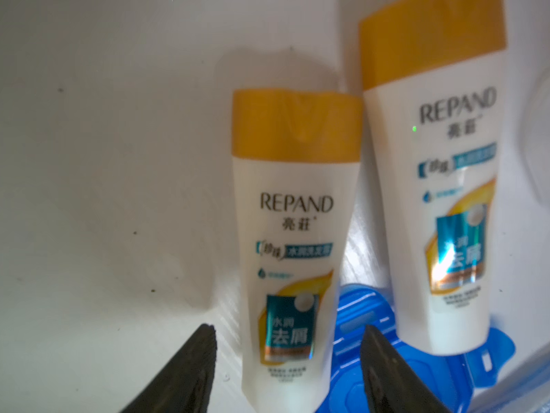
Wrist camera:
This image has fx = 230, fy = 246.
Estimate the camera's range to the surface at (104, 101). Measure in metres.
Its depth is about 0.081 m.
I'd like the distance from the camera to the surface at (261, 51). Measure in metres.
I'd say 0.076 m.
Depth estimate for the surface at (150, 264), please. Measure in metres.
Its depth is about 0.100 m.
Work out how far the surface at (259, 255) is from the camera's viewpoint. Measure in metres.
Its depth is about 0.080 m.
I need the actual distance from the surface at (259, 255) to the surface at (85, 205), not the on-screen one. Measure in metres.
Roughly 0.069 m.
